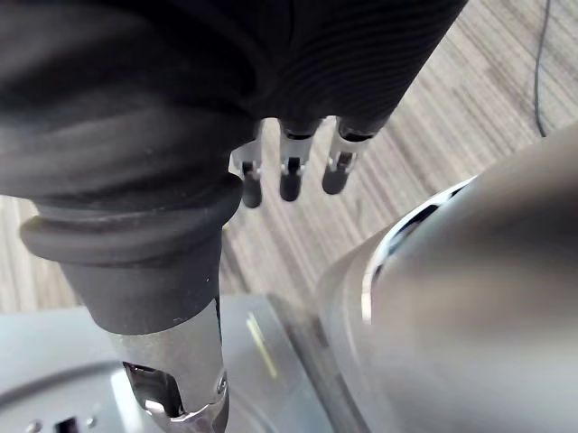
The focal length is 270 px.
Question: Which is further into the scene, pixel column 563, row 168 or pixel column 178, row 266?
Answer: Pixel column 563, row 168.

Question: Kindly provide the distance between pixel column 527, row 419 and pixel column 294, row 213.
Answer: 536 millimetres.

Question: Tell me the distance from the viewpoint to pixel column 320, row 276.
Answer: 591 millimetres.

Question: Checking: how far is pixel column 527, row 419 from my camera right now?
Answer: 111 millimetres.

